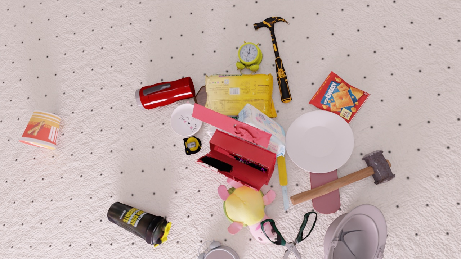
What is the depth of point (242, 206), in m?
1.009
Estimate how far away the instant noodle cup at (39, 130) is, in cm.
124.8
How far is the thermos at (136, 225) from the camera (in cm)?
112.2
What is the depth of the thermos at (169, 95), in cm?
116.8
